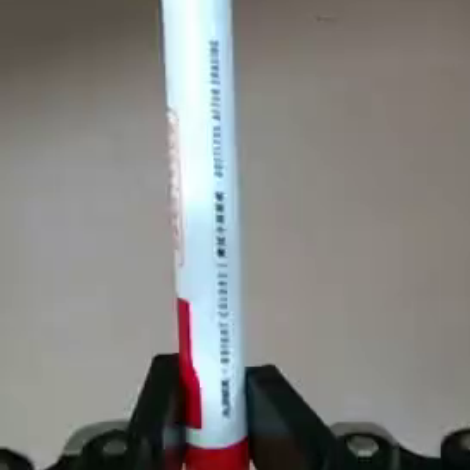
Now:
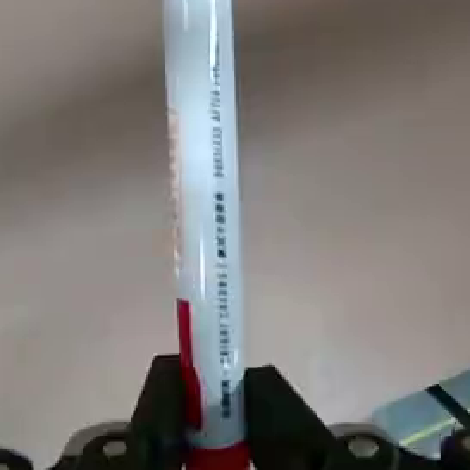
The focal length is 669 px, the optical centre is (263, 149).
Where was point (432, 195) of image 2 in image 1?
[384, 210]
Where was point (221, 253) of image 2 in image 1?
moved
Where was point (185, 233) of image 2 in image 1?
moved
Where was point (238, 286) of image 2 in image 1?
moved
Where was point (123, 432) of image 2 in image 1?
on the gripper
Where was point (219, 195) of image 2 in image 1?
moved
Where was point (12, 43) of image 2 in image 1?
out of view
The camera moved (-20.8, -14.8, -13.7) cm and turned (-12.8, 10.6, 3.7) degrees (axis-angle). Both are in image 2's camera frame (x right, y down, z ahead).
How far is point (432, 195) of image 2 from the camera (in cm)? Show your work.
In image 1: (384, 210)
Lens distortion: small
With the camera's turn undone = (384, 210) rotated by (12.8, -10.6, -3.7) degrees = (258, 56)
Shift in x = 258 - 432 = -174 px
Pixels from centre = 258 - 263 = -5 px
Depth = (focal length × move right - pixels from centre × move ahead) / shift = (669 × (-20.8) - (-5) × (-13.7)) / (-174) = (-13915.2 - 68.5) / (-174) = -13983.7 / (-174) = 80.4 cm
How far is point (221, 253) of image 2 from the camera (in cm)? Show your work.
In image 1: it moved, so can't triangulate
Estimated depth ≈ 14.2 cm
